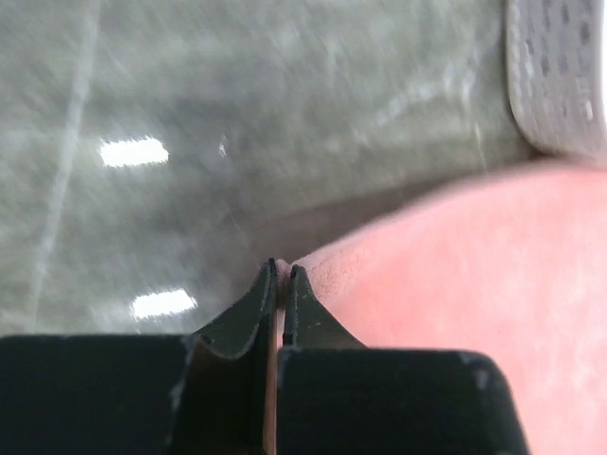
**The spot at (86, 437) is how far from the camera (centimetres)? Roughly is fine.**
Its depth is about 3 centimetres.

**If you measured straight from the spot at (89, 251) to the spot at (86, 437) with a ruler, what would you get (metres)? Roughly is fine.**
0.20 metres or so.

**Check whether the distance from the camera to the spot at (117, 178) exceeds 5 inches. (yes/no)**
Yes

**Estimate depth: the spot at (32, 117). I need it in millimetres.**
About 178 millimetres from the camera.

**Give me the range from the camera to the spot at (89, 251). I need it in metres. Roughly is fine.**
Approximately 0.20 metres.

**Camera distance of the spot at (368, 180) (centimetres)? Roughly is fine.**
About 24 centimetres.

